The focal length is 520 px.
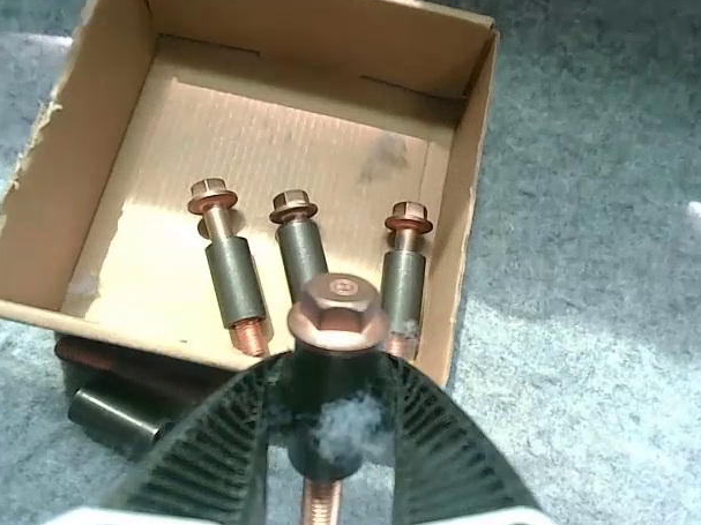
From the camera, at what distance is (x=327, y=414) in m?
0.106

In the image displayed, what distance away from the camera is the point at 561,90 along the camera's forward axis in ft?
0.850

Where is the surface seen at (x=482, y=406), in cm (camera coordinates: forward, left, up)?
(21.6, -5.5, -6.0)

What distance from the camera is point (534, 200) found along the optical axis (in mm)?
242

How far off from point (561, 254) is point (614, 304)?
0.031 metres

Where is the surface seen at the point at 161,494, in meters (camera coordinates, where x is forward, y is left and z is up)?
(0.080, 0.029, -0.035)

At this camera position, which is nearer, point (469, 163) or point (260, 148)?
point (469, 163)

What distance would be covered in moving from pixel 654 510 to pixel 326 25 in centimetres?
24.0

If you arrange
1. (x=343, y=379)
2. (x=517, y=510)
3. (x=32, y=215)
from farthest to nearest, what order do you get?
(x=32, y=215)
(x=343, y=379)
(x=517, y=510)

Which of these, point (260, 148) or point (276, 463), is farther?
point (260, 148)

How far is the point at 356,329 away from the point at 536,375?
0.146 m

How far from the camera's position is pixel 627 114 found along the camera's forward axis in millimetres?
257

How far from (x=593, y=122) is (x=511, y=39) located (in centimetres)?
6.0

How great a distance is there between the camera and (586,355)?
223mm

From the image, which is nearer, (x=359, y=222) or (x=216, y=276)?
(x=216, y=276)

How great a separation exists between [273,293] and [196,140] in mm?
80

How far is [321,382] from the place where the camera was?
4.10 inches

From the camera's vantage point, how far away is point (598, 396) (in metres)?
0.219

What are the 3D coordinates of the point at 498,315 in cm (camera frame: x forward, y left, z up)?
(22.6, -6.5, -2.3)

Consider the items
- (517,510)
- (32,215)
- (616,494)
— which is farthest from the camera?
(616,494)

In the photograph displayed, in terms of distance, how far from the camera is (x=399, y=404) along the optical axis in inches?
4.12

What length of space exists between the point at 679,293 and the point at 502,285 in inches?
3.19

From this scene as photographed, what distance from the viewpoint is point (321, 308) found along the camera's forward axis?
100mm
